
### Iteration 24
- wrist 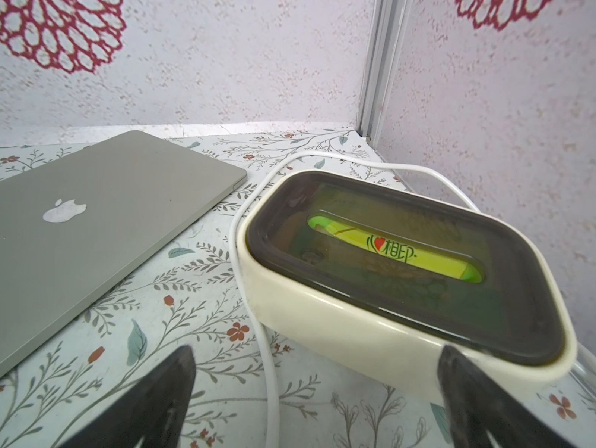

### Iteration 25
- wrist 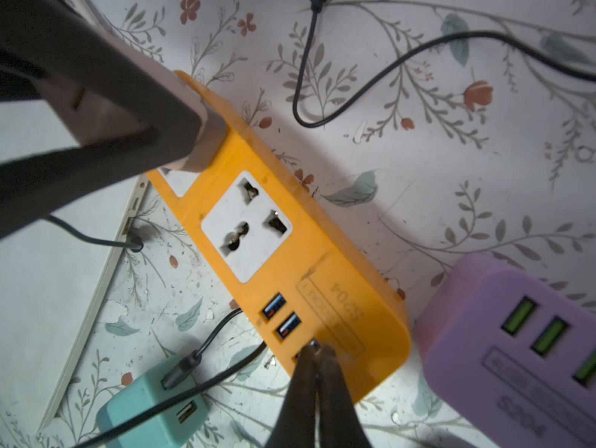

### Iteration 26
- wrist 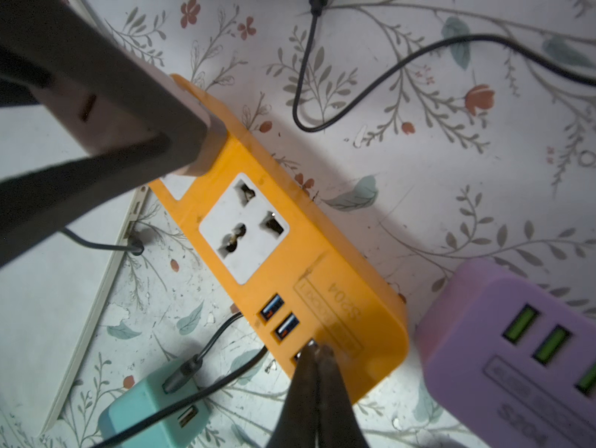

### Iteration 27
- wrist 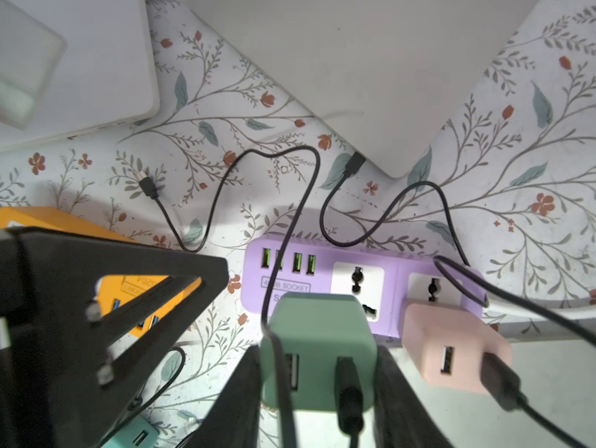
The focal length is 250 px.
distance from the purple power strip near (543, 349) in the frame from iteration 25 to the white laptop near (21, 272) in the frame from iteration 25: 30.6 centimetres.
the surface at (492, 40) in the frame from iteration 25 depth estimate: 10.1 centimetres.
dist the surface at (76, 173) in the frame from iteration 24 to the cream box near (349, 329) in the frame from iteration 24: 35.3 centimetres.
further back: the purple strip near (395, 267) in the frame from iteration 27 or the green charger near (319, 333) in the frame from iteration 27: The purple strip.
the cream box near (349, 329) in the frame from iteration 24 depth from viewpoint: 13.9 centimetres.
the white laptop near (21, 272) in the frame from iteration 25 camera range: 20.0 centimetres.
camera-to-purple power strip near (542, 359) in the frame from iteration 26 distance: 7.2 centimetres.
